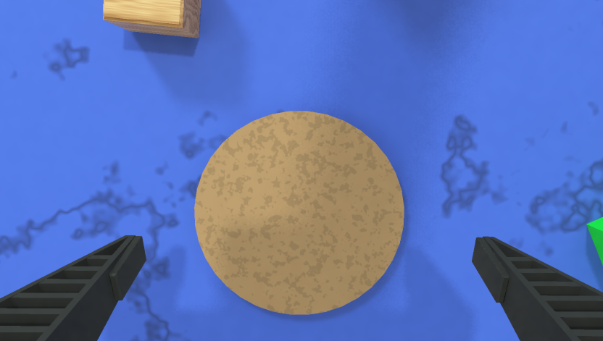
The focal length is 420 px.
Distance of the coaster @ 298,213 from the lens?
Answer: 8.0in
Give me the range from the camera to point 180,296.
Answer: 8.5in
the depth at point 84,225?
Answer: 8.3in
Could you estimate how far point 264,81 is from the camera?
Answer: 7.8in
